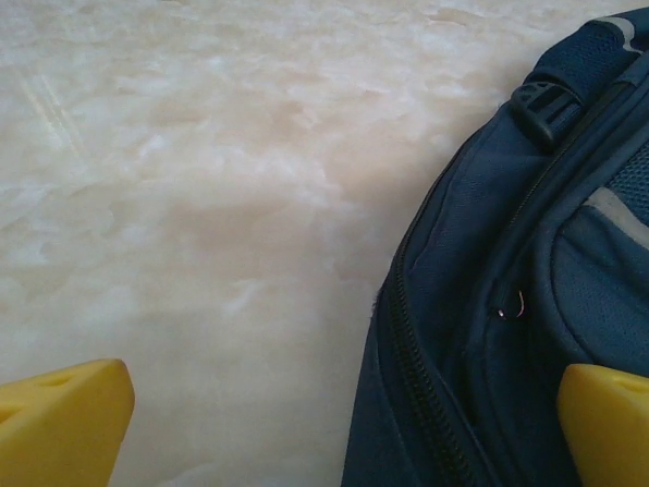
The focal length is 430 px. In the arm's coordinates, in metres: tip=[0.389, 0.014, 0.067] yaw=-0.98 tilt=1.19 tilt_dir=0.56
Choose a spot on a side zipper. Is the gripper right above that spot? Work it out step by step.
Side zipper: at (408, 366)
Where the gripper would land: (331, 453)
Gap right in the image ≈ 0.016 m
Gap up in the image ≈ 0.009 m
Image right, in the arm's axes = (cos(yaw), sin(yaw)) = (cos(-0.98), sin(-0.98)) = (0.557, -0.830)
Image up, in the arm's axes = (-sin(yaw), cos(yaw)) = (0.830, 0.557)
Move = gap right × image right + gap up × image up = 0.016 × (0.557, -0.830) + 0.009 × (0.830, 0.557) = (0.016, -0.008) m
New position = tip + move = (0.389, 0.014) + (0.016, -0.008) = (0.405, 0.006) m
Distance to move = √(0.016² + (-0.008)²) = 0.018 m
Lined up (within 0.02 m)? 0.018 < 0.02, so yes
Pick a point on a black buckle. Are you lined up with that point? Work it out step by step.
Black buckle: at (541, 112)
Where the gripper would land: (331, 453)
Gap right in the image ≈ 0.089 m
Gap up in the image ≈ 0.132 m
Image right, in the arm's axes = (cos(yaw), sin(yaw)) = (cos(-0.98), sin(-0.98)) = (0.557, -0.830)
Image up, in the arm's axes = (-sin(yaw), cos(yaw)) = (0.830, 0.557)
Move = gap right × image right + gap up × image up = 0.089 × (0.557, -0.830) + 0.132 × (0.830, 0.557) = (0.159, 0.000) m
New position = tip + move = (0.389, 0.014) + (0.159, 0.000) = (0.548, 0.014) m
Distance to move = √(0.159² + 0.000²) = 0.159 m
Lined up (within 0.02 m)? 0.159 ≥ 0.02, so no
